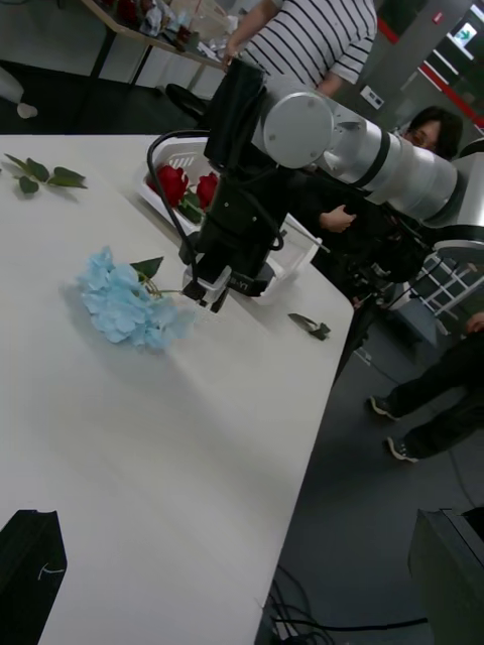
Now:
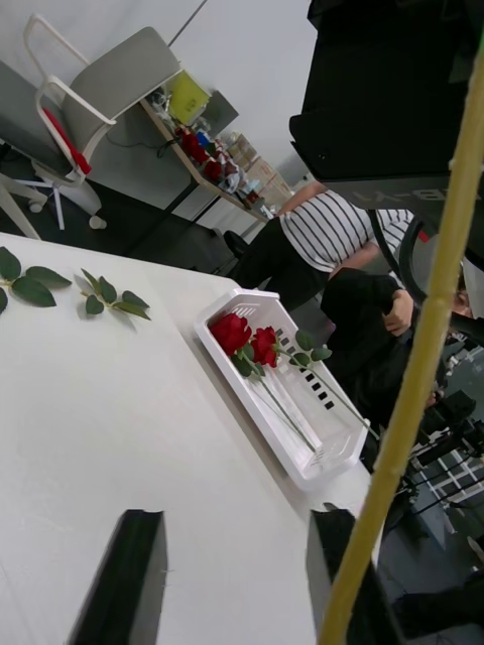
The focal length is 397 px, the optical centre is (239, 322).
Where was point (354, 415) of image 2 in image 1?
[306, 237]
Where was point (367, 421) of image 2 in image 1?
[319, 240]
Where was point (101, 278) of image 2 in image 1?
[28, 160]
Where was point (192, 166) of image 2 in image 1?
[101, 12]
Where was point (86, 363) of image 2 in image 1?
[36, 236]
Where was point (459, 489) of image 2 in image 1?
[450, 298]
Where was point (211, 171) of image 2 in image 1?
[125, 13]
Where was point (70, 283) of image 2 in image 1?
[0, 170]
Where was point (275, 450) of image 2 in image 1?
hidden
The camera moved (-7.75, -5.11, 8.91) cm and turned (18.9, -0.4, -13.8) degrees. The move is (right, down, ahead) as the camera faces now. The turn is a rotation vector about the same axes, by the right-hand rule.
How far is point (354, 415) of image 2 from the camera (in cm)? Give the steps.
In image 1: (306, 237)
Lens distortion: small
Without the rotation = (306, 237) rotated by (-18.9, 0.4, 13.8) degrees = (311, 387)
Shift in x = 311 - 354 = -43 px
Pixels from centre = 311 - 239 = 72 px
Depth = (focal length * move right - pixels from centre * move ahead) / shift = (397 * (-7.75) - 72 * 8.91) / (-43) = (-3076.75 - 641.52) / (-43) = -3718.27 / (-43) = 86.5 cm
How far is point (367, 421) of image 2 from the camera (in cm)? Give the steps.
In image 1: (319, 240)
Lens distortion: small
Without the rotation = (319, 240) rotated by (-18.9, 0.4, 13.8) degrees = (323, 393)
Shift in x = 323 - 367 = -44 px
Pixels from centre = 323 - 239 = 84 px
Depth = (focal length * move right - pixels from centre * move ahead) / shift = (397 * (-7.75) - 84 * 8.91) / (-44) = (-3076.75 - 748.44) / (-44) = -3825.19 / (-44) = 86.9 cm
